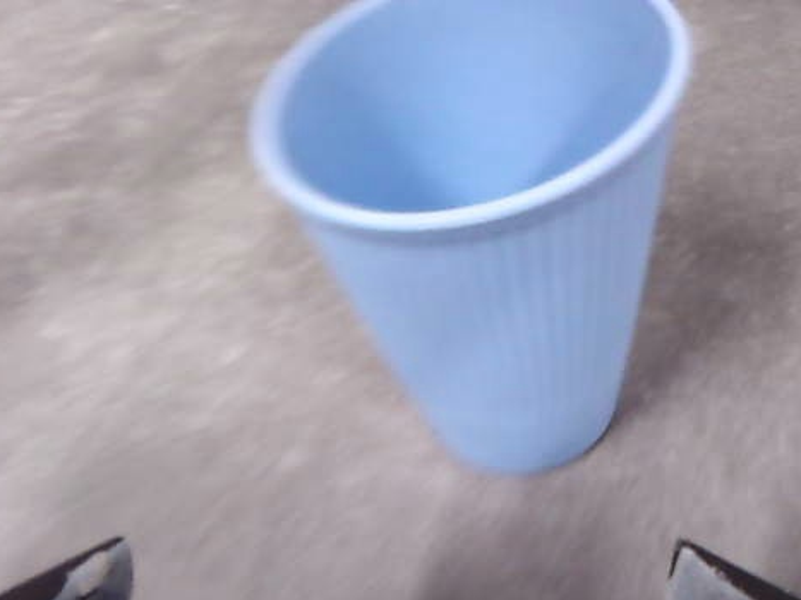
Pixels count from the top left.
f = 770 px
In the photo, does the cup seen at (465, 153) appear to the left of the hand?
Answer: no
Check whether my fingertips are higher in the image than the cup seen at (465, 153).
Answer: no
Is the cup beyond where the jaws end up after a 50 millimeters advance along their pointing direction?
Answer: yes
